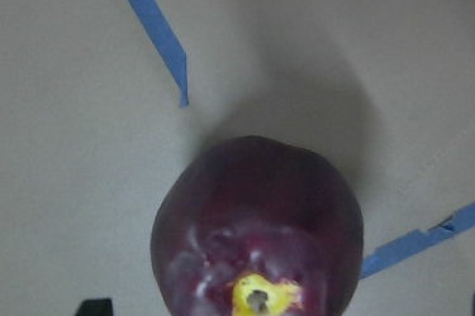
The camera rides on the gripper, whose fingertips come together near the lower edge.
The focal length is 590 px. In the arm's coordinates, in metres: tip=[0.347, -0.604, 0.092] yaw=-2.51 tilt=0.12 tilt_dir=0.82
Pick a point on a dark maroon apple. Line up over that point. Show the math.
Dark maroon apple: pixel (256, 242)
Going straight down, the gripper lands at: (292, 279)
Offset right in the picture ≈ -0.010 m
Offset up in the picture ≈ 0.011 m
Picture right, in the arm's axes = (cos(yaw), sin(yaw)) = (cos(-2.51), sin(-2.51)) = (-0.807, -0.590)
Picture up, in the arm's axes = (-sin(yaw), cos(yaw)) = (0.590, -0.807)
Move = offset right * picture right + offset up * picture up = -0.010 * (-0.807, -0.590) + 0.011 * (0.590, -0.807) = (0.015, -0.003) m
New position = tip + move = (0.347, -0.604) + (0.015, -0.003) = (0.362, -0.607) m
Distance to move = sqrt(0.015^2 + (-0.003)^2) = 0.015 m
Lined up to begin with (within 0.02 m)? 0.015 < 0.02, so yes
